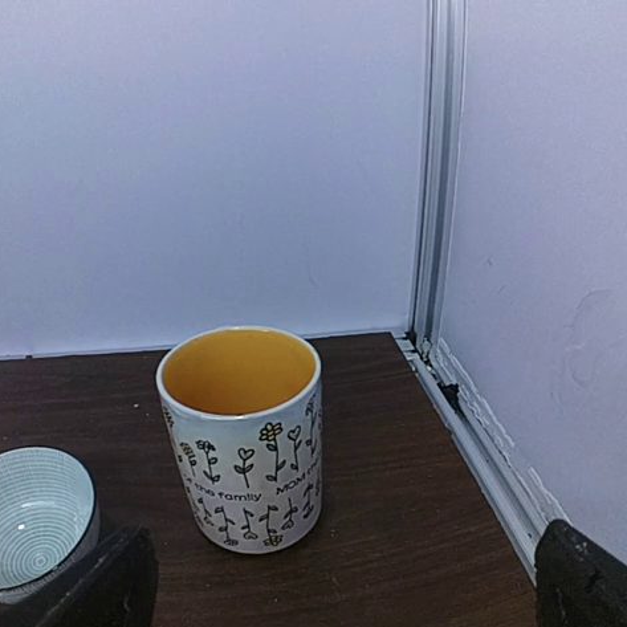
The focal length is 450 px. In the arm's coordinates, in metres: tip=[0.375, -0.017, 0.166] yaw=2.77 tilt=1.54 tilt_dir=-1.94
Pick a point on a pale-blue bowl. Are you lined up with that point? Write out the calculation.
Pale-blue bowl: at (13, 517)
Going straight down, the gripper lands: below the picture
Offset right in the picture ~ -0.217 m
Offset up in the picture ~ 0.085 m
Picture right, in the arm's axes = (cos(yaw), sin(yaw)) = (cos(2.77), sin(2.77)) = (-0.932, 0.363)
Picture up, in the arm's axes = (-sin(yaw), cos(yaw)) = (-0.363, -0.932)
Move = offset right * picture right + offset up * picture up = -0.217 * (-0.932, 0.363) + 0.085 * (-0.363, -0.932) = (0.171, -0.158) m
Target = tip + move = (0.375, -0.017) + (0.171, -0.158) = (0.546, -0.175) m
Distance to move = sqrt(0.171**2 + (-0.158)**2) = 0.233 m
Lined up (within 0.02 m)? 0.233 >= 0.02, so no
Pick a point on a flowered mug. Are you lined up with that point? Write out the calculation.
Flowered mug: at (240, 438)
Going straight down, the gripper lands: below the picture
Offset right in the picture ~ -0.046 m
Offset up in the picture ~ 0.097 m
Picture right, in the arm's axes = (cos(yaw), sin(yaw)) = (cos(2.77), sin(2.77)) = (-0.932, 0.363)
Picture up, in the arm's axes = (-sin(yaw), cos(yaw)) = (-0.363, -0.932)
Move = offset right * picture right + offset up * picture up = -0.046 * (-0.932, 0.363) + 0.097 * (-0.363, -0.932) = (0.008, -0.107) m
Target = tip + move = (0.375, -0.017) + (0.008, -0.107) = (0.383, -0.124) m
Distance to move = sqrt(0.008**2 + (-0.107)**2) = 0.107 m
Lined up (within 0.02 m)? 0.107 >= 0.02, so no
